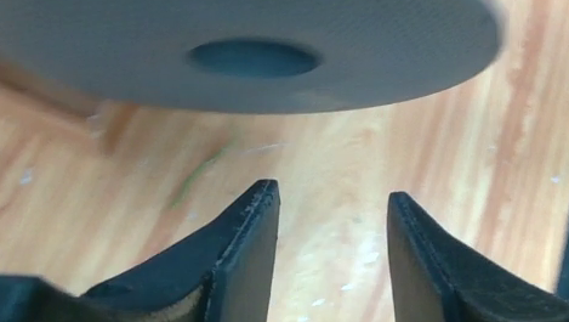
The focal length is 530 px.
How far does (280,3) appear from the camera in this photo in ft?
0.501

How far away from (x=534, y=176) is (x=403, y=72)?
0.237 meters

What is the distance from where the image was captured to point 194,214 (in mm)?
336

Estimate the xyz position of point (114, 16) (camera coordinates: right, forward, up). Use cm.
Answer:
(-5.2, 16.4, 4.5)

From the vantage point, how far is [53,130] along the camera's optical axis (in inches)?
12.47

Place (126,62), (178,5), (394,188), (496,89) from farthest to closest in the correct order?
(496,89) → (394,188) → (126,62) → (178,5)

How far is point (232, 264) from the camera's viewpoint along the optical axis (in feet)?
0.296

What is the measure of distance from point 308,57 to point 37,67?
107 mm

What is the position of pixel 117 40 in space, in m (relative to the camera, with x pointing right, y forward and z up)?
(-0.057, 0.184, 0.041)

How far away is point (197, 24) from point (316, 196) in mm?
203

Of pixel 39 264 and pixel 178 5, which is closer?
pixel 178 5

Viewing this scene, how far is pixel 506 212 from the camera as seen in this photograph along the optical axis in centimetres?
37.7

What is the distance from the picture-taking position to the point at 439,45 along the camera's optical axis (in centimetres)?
18.0

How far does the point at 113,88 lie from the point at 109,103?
58mm

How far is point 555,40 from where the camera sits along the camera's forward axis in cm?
42.8

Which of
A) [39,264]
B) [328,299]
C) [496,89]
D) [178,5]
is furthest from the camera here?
[496,89]

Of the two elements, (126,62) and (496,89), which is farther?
(496,89)

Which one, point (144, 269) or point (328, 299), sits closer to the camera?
point (144, 269)

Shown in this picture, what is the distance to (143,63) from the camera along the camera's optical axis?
20.7 cm

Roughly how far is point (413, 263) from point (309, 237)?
0.826 feet

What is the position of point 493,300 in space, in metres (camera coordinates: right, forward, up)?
(0.029, 0.071, -0.019)

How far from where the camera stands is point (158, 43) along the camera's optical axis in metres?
0.185

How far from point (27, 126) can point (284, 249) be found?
0.172 m
